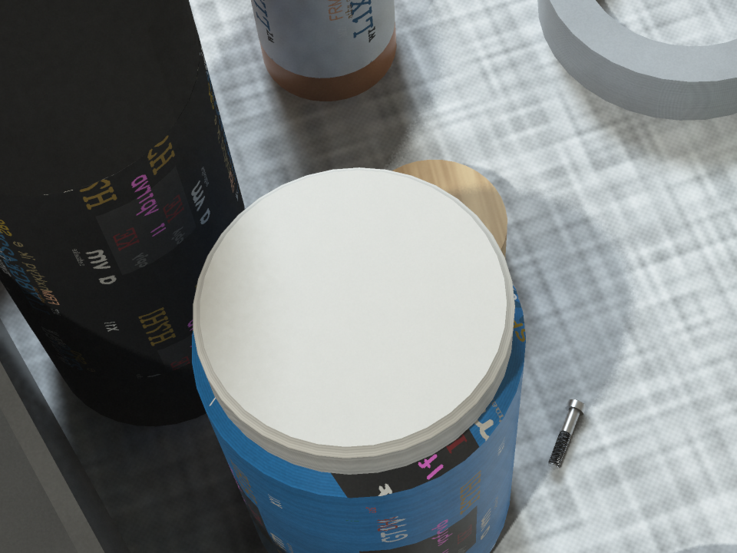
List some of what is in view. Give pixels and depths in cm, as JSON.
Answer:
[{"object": "bolt", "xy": [566, 432], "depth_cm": 45.0}]

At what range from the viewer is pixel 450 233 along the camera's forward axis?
0.338 meters

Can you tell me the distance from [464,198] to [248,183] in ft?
0.279

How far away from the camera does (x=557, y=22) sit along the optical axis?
0.506 metres

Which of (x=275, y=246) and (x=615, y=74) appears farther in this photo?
(x=615, y=74)

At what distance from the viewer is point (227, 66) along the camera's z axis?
530 millimetres

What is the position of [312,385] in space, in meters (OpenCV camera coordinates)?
(-0.013, 0.025, 0.322)

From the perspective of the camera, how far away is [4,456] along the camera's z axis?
459 millimetres

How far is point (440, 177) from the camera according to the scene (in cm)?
47.1

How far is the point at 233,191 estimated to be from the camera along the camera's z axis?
15.74 inches

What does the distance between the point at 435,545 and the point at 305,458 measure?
7.4cm

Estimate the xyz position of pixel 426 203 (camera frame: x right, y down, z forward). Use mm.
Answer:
(14, -18, 342)

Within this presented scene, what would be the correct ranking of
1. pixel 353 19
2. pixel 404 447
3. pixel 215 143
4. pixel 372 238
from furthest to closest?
pixel 353 19 > pixel 215 143 > pixel 372 238 > pixel 404 447

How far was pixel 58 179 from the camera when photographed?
326mm

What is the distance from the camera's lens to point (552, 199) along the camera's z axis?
495 millimetres

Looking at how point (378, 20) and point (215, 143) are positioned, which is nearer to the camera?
point (215, 143)

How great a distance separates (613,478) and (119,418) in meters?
0.163

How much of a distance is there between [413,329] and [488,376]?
0.021 meters
